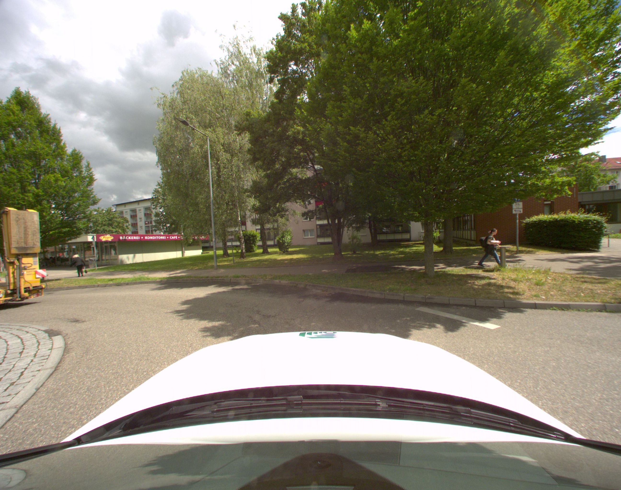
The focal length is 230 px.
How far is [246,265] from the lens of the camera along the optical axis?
15.6 meters

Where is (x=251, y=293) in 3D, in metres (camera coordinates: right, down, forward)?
(-2.10, 1.65, 7.72)

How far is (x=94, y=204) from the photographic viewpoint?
15.6 meters

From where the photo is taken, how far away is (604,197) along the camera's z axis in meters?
16.4

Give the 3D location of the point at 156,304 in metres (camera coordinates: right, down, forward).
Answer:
(-4.73, 1.80, 6.95)

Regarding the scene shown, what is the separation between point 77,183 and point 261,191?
1088cm

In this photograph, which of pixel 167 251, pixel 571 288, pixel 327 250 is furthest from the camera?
pixel 167 251

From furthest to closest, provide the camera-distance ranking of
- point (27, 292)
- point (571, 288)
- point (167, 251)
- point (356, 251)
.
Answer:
point (167, 251), point (356, 251), point (27, 292), point (571, 288)

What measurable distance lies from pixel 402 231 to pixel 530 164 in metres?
25.9

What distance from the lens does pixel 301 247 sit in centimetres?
3393

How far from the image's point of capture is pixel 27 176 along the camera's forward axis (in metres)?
12.0

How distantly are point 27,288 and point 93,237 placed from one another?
599 inches

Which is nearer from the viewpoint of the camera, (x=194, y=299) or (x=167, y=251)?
(x=194, y=299)

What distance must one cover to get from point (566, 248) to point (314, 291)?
44.1 ft

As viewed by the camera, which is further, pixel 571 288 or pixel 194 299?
pixel 194 299

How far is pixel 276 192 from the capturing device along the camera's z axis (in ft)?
40.7

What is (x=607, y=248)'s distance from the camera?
434 inches

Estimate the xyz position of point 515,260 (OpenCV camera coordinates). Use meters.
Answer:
(8.58, 0.70, 9.93)

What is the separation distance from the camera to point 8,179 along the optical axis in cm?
1145

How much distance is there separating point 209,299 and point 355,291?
4487 mm

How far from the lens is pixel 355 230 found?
2961 cm

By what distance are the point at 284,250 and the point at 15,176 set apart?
58.2 ft

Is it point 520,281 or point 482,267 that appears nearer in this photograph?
point 520,281
